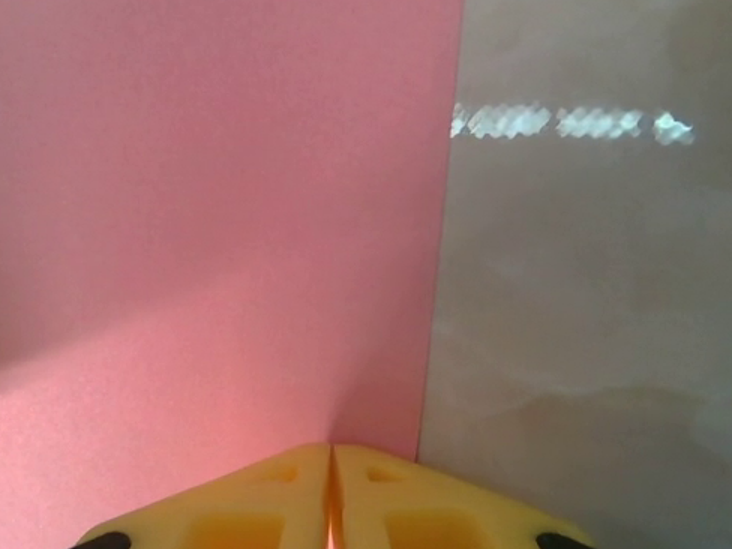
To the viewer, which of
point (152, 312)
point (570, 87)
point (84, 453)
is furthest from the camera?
point (84, 453)

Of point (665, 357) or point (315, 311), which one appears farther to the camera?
point (315, 311)

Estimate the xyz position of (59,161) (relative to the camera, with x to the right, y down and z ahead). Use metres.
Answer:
(-0.062, -0.023, 0.115)

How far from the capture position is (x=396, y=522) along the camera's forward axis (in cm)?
7.1

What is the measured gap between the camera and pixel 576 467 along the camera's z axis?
0.242 feet

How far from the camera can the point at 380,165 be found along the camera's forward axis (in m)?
0.076

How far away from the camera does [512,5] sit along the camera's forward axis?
0.210 ft

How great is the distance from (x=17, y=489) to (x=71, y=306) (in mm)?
77

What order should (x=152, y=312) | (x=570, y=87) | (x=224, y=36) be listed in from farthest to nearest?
(x=152, y=312) → (x=224, y=36) → (x=570, y=87)

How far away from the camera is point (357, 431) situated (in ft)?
0.295

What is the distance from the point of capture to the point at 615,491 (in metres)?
0.072

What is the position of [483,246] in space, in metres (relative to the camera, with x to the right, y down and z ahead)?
(0.014, -0.003, 0.073)

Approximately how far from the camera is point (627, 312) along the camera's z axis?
0.217 ft

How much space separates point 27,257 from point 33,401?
0.040 meters

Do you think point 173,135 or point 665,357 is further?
point 173,135

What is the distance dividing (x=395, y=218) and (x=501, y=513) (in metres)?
0.037

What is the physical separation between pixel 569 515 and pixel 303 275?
0.154ft

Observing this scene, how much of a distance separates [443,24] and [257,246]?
0.042 meters

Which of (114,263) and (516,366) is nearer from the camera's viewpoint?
(516,366)

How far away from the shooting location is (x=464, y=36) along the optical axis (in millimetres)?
67

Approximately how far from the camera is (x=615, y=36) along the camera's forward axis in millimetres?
60

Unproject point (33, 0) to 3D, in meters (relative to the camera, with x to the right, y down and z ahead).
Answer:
(-0.063, -0.052, 0.106)

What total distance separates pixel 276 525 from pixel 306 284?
0.108 ft
